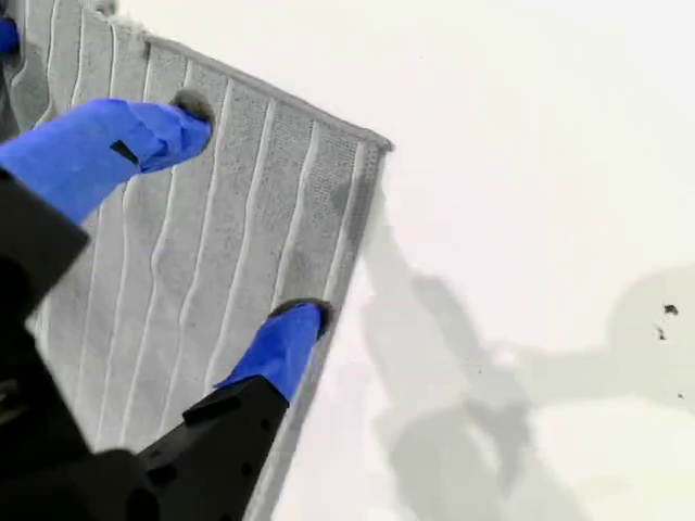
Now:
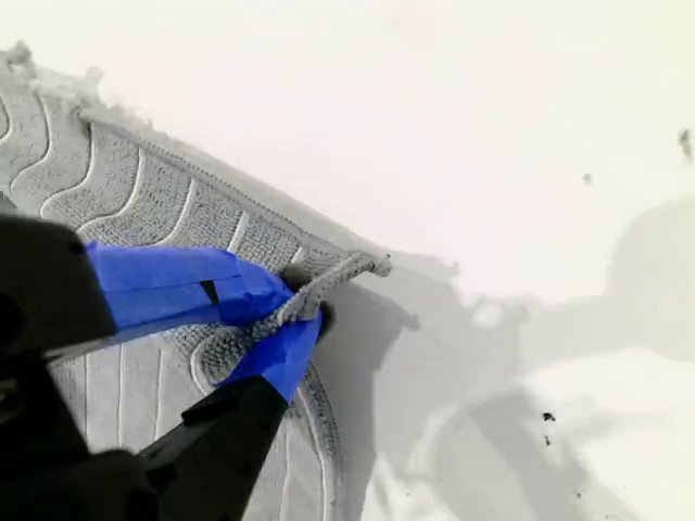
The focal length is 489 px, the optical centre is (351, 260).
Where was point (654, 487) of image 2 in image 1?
out of view
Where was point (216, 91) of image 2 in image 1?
out of view
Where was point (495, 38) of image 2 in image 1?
out of view
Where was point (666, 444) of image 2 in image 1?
out of view
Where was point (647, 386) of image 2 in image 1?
out of view
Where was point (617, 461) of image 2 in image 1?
out of view
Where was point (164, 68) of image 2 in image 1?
out of view
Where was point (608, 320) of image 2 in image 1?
out of view
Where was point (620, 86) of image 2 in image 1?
out of view
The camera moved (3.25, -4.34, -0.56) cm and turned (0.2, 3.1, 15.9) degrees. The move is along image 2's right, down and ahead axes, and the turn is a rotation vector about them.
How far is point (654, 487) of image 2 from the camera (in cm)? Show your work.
Match in image 1: out of view, so can't triangulate
Depth by eye ~ 15.7 cm
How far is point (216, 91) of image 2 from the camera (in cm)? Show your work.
Match in image 1: out of view, so can't triangulate
Depth by eye ~ 18.4 cm
